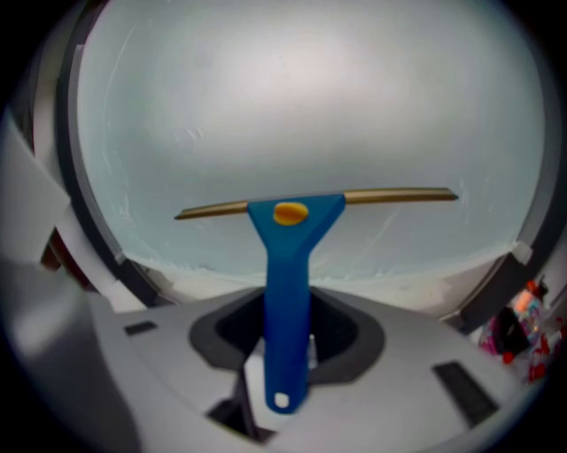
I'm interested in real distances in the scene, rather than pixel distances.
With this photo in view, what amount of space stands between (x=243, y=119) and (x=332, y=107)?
83 mm

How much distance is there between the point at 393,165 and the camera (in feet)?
0.341

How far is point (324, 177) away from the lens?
0.124 metres

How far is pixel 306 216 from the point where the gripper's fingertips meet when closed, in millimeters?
63

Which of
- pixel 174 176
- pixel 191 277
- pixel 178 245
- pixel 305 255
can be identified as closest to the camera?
pixel 305 255

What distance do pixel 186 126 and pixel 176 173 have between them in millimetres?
66

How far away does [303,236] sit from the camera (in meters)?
0.099

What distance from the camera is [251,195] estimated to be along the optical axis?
0.481 ft

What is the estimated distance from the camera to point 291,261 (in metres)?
0.093

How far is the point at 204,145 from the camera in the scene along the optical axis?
123mm

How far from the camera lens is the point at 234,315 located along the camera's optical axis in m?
0.065

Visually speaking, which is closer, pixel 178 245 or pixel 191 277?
pixel 178 245

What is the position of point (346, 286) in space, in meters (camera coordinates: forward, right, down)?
(0.199, 0.101, 0.106)

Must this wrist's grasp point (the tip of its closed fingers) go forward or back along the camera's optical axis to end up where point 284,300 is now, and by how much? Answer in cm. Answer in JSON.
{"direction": "back", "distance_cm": 2.1}

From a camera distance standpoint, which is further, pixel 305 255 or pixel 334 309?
pixel 305 255

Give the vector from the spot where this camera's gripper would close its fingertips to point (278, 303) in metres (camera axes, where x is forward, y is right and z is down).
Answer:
(-0.021, 0.002, 0.004)

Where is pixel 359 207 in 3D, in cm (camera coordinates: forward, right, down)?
(13.3, 7.9, -1.7)

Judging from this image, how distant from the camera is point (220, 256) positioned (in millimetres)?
216

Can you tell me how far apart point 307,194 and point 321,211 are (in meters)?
0.035

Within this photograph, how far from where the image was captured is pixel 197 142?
0.400 feet

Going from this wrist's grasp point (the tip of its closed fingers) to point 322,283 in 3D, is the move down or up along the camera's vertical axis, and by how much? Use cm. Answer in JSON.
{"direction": "down", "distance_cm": 4.8}

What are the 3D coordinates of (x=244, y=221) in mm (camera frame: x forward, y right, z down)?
(168, -55, -2)

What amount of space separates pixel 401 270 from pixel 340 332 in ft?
0.613

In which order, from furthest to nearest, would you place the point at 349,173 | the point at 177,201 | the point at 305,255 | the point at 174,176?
the point at 177,201, the point at 174,176, the point at 349,173, the point at 305,255

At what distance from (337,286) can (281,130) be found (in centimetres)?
23.1

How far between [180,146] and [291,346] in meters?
0.233

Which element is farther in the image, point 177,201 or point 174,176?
point 177,201
